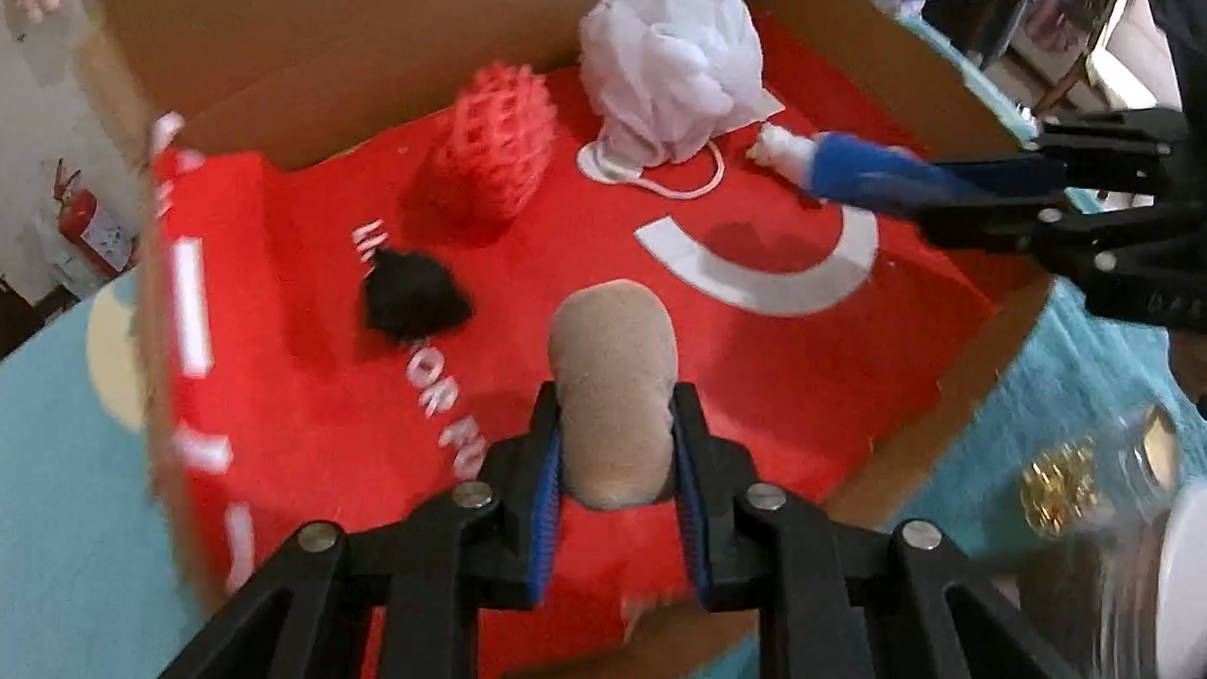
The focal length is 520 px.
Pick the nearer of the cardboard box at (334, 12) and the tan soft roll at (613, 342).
tan soft roll
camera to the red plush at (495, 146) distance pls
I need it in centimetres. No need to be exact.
18
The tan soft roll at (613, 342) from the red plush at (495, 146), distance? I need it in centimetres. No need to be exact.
10
